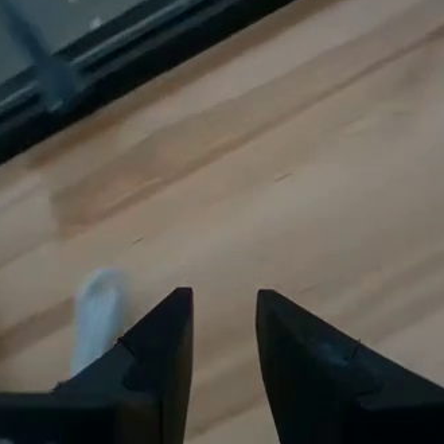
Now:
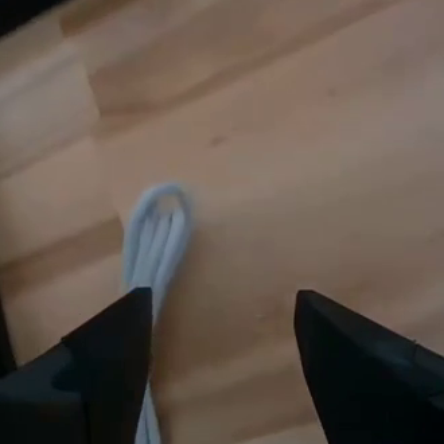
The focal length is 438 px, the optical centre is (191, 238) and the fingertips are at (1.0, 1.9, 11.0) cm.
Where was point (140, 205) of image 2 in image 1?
[88, 283]
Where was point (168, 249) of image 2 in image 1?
[106, 318]
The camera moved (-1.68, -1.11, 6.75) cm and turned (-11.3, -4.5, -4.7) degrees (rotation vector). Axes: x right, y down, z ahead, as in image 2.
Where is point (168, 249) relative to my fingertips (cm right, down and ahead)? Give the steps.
Same point in image 1: (106, 318)
Lens distortion: small
Without the rotation = (106, 318) rotated by (11.3, 4.5, 4.7) degrees = (140, 225)
Shift in x = 140 − 168 = -28 px
Pixels from centre = 140 − 191 = -51 px
Depth = (focal length × move right − pixels from centre × move ahead) ÷ shift = (438 × (-1.68) − (-51) × 6.75) ÷ (-28) = (-735.84 − (-344.25)) ÷ (-28) = -391.59 ÷ (-28) = 14.0 cm
Right of the camera = (x − centre x) × depth ÷ focal length = (168 − 191) × 14.0 ÷ 438 = -0.7 cm
Down from the camera = (y − centre y) × depth ÷ focal length = (249 − 238) × 14.0 ÷ 438 = 0.4 cm
Offset = (right, down, depth) − fingertips = (-0.7, 0.4, 14.0) − (1.0, 1.9, 11.0) = (-1.7, -1.5, 3.0) cm
Would the fingertips close on that exact spot? no
